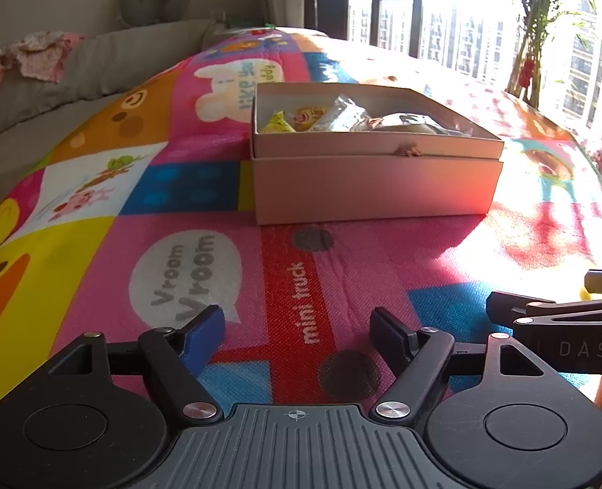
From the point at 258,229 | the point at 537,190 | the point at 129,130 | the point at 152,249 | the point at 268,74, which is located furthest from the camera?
the point at 268,74

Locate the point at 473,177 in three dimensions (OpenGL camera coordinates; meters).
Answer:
(0.135, 0.052, -0.228)

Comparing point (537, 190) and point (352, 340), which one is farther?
point (537, 190)

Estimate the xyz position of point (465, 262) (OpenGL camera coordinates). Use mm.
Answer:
(113, -13, -206)

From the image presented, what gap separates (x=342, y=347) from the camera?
0.500 ft

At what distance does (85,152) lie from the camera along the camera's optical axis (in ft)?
1.21

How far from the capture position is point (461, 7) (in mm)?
1960

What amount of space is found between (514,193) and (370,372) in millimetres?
272

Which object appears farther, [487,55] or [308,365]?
[487,55]

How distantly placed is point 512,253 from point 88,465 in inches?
10.49

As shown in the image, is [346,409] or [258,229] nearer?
[346,409]

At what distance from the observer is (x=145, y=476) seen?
0.133ft

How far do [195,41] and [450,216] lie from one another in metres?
1.31

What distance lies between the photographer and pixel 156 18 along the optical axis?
1.09 m

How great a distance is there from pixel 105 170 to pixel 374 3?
3.67 metres

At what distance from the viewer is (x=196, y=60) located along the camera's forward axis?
1.659ft

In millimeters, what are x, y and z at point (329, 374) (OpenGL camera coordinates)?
(13, -59, -140)

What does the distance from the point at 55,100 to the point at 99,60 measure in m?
0.25

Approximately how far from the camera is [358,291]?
0.18 metres

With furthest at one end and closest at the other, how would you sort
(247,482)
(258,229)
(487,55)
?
1. (487,55)
2. (258,229)
3. (247,482)

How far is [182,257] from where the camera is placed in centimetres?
20.1

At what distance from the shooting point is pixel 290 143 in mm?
198

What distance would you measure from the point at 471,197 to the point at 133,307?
25.4cm
